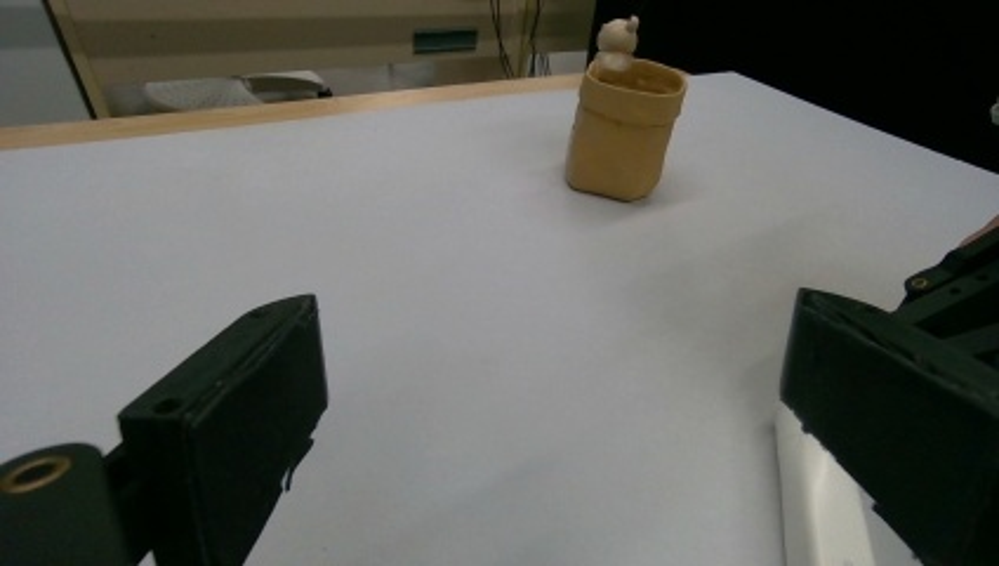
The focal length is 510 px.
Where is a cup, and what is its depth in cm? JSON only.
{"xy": [620, 130], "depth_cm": 32.0}
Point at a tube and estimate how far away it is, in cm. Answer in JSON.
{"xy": [814, 520], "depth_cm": 16.9}
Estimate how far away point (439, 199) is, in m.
0.332
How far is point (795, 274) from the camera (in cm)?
30.4
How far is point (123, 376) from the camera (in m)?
0.201
